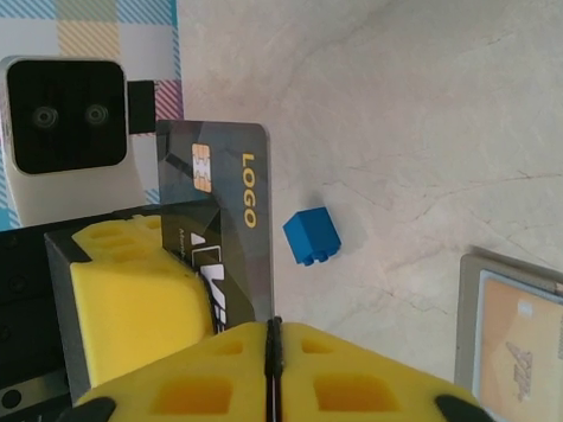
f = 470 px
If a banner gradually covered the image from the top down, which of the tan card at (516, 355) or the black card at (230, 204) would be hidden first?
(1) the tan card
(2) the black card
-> (2)
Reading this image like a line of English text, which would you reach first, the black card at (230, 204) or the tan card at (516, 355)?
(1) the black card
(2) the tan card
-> (1)
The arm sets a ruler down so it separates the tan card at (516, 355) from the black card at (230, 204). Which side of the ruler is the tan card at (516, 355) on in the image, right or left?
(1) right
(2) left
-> (1)
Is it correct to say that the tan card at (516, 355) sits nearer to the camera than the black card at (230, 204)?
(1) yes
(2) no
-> (2)
